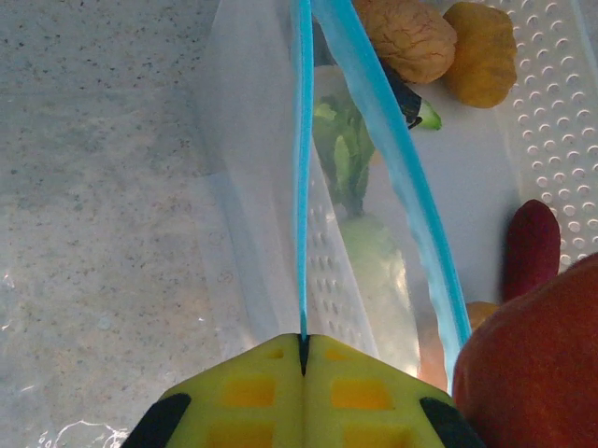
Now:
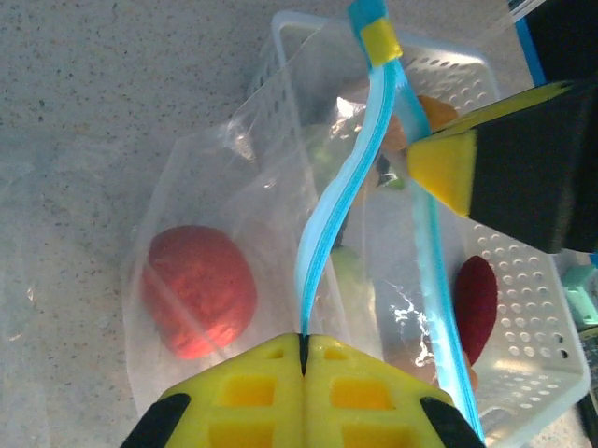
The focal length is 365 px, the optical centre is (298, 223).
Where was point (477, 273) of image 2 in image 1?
[535, 221]
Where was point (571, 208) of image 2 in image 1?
out of view
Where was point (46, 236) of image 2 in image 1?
[28, 239]
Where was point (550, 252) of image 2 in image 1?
moved
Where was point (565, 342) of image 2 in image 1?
out of view
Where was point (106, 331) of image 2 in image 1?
[110, 332]
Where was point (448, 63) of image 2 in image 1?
out of view
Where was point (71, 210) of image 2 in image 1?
[50, 207]
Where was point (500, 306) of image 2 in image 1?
[563, 257]
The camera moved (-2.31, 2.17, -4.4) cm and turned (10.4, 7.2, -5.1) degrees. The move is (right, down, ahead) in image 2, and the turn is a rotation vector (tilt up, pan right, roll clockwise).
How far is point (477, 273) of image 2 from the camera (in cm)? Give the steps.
Match in image 1: (535, 221)
Lens distortion: small
With the camera's turn undone = (535, 221) rotated by (-10.4, -7.2, 5.1) degrees = (475, 304)
Disparity in y = 304 - 273 = 31 px
Pixels from centre = 304 - 223 = 81 px
Depth = (focal length * move down - pixels from centre * move ahead) / disparity = (365 * 2.17 - 81 * (-4.4)) / 31 = (792.05 - (-356.4)) / 31 = 1148.45 / 31 = 37.0 cm
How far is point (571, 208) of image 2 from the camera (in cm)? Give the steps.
Match in image 1: out of view, so can't triangulate
Depth ≈ 12.9 cm
